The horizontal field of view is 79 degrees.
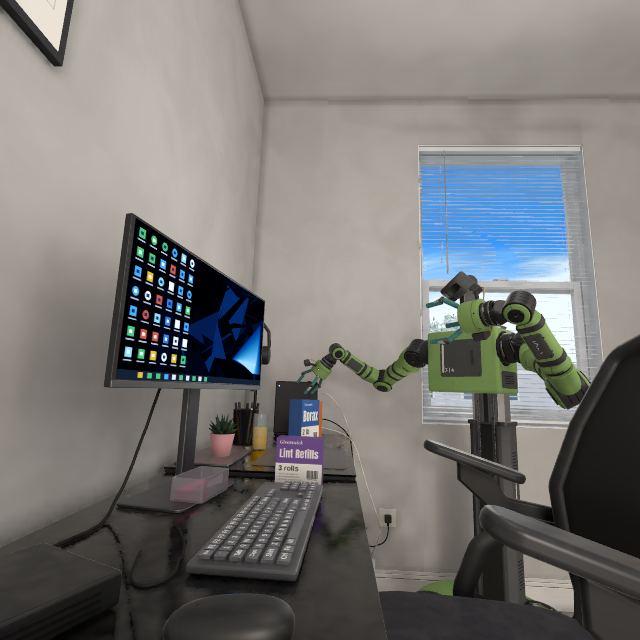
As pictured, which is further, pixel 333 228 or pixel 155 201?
pixel 333 228

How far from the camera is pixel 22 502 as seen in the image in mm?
609

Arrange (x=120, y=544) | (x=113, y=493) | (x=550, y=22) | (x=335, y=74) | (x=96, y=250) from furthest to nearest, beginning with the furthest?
(x=335, y=74) > (x=550, y=22) > (x=113, y=493) > (x=96, y=250) > (x=120, y=544)

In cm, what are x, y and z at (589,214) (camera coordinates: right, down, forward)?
(149.0, -58.3, 212.5)

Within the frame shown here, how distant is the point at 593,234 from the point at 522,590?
5.864 ft

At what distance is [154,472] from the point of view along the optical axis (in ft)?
3.438

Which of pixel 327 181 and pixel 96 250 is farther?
pixel 327 181

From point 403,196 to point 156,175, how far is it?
4.991ft

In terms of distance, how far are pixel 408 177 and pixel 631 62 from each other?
4.083 ft

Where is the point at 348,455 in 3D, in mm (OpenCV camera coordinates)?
(99, 472, 1339)

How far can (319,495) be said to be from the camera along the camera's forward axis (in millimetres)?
817

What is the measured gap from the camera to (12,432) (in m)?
0.587

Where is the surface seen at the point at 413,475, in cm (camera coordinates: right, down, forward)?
(46.8, 77.9, 192.6)

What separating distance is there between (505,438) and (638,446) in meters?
0.846

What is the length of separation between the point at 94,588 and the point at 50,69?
772mm

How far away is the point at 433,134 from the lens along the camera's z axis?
2257 mm

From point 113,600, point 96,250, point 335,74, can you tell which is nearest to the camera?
point 113,600

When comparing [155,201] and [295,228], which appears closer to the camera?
[155,201]

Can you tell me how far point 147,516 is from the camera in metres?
0.693

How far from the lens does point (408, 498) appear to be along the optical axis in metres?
1.908

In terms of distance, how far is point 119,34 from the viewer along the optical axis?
0.840 metres

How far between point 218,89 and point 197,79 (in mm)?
236

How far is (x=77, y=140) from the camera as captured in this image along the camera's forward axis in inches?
28.18
